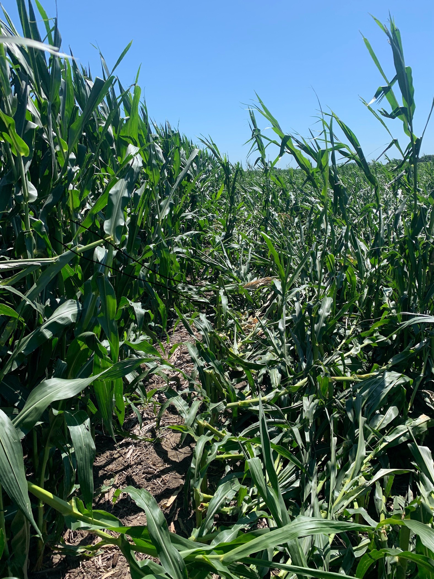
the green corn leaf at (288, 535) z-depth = 131.1 centimetres
